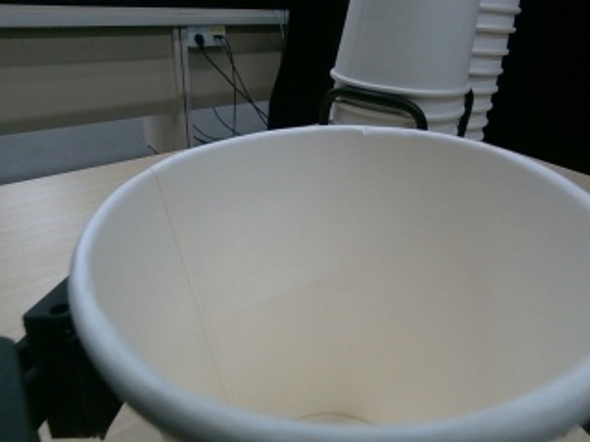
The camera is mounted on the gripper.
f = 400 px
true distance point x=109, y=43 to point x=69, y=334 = 64 in
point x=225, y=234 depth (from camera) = 5 in
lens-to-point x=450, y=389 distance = 5 in
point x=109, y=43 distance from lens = 56 in
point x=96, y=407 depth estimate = 3 in
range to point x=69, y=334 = 3 in
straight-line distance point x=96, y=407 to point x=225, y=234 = 2 in
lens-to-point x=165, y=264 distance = 4 in
